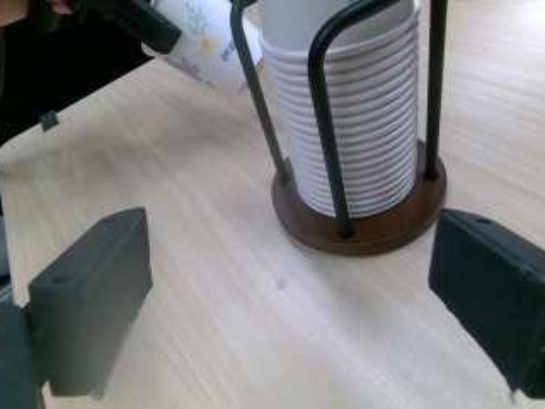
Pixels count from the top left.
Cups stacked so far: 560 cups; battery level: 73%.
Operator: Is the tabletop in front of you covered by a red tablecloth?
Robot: No, the tabletop is bare, with a light wood grain.
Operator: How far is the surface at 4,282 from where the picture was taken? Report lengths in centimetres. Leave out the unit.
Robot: 116.8
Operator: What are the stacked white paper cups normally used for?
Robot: They are normally used for holding drinks.
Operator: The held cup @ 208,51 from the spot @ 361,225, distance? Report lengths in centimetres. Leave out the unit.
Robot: 16.0
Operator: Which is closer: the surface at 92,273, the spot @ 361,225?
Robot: surface at 92,273
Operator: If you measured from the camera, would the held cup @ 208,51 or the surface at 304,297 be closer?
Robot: surface at 304,297
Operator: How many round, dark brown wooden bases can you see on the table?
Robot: There is one round, dark brown wooden base.
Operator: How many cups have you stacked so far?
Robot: 560 cups
